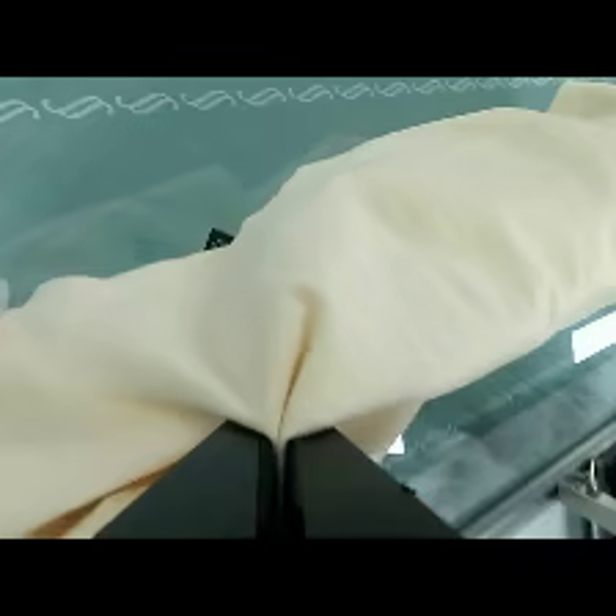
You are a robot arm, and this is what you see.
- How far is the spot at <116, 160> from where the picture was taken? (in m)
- Maybe 0.311 metres.
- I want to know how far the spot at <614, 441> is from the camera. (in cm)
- Roughly 59.0 centimetres from the viewpoint.
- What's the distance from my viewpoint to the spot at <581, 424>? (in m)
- 0.581 metres or so.
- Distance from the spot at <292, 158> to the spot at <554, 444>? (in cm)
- It comes to 34.6 centimetres.
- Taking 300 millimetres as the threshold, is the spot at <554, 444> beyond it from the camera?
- yes
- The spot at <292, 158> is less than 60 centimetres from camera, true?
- yes
